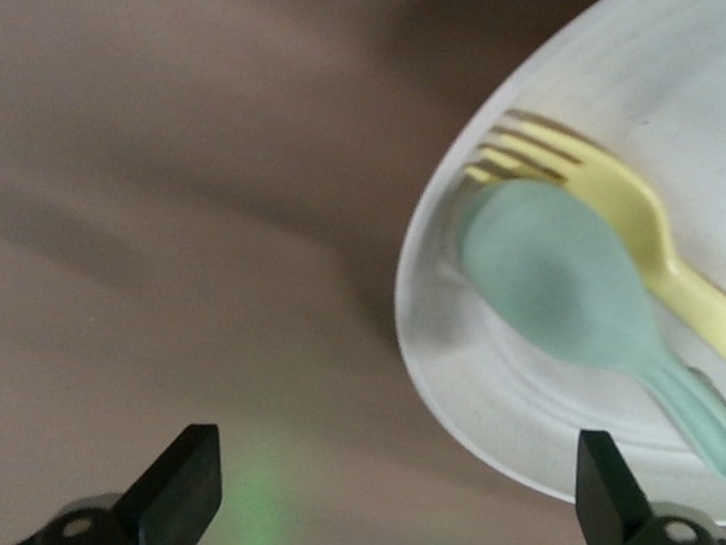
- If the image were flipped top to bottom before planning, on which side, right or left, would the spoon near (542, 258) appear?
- Right.
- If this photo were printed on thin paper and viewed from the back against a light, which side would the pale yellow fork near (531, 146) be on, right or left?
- Left.
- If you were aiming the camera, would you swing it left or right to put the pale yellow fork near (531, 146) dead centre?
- Right.
